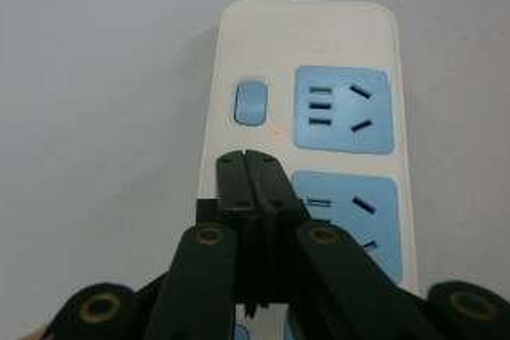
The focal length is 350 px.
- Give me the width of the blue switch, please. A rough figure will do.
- It's about 11 millimeters across.
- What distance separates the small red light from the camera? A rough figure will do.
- Roughly 124 millimeters from the viewpoint.
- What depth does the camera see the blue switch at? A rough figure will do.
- It's about 129 millimeters away.
